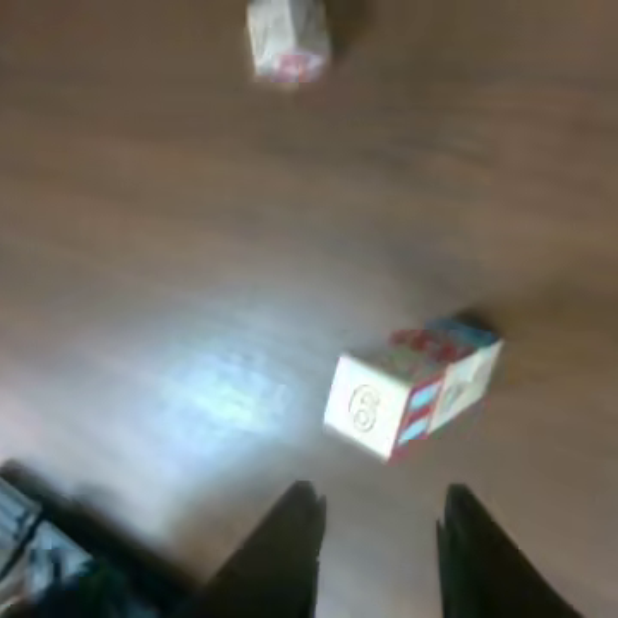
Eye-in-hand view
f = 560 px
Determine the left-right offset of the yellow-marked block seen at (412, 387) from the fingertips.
right by 12 millimetres
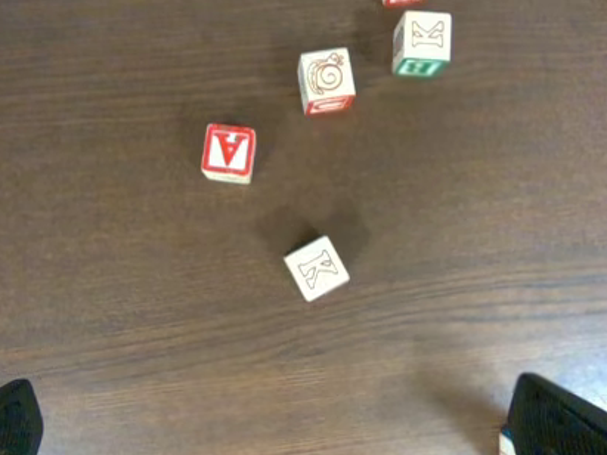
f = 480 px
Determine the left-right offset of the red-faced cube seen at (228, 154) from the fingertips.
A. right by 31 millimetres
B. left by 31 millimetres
B.
